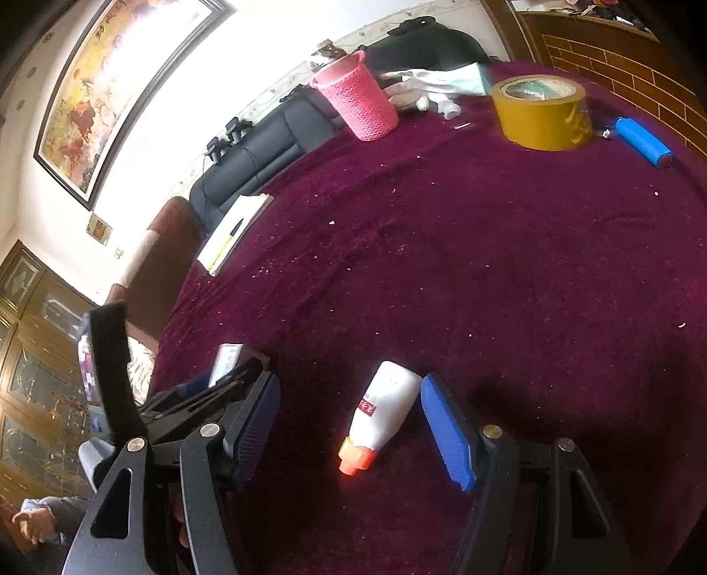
quick q: pixel x=339, y=320 under 10cm from the cam? Reply YES or NO.
NO
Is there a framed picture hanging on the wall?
Yes, a framed picture hangs on the white wall at the upper left.
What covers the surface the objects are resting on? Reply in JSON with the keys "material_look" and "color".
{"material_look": "velvety cloth", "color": "dark purple"}
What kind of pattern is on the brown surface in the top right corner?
Brick-like pattern with light lines
Estimate the camera's range to the orange cap located at x=357, y=456. [centimetres]
13cm
distance from camera to pixel x=384, y=419? [centimetres]
13cm
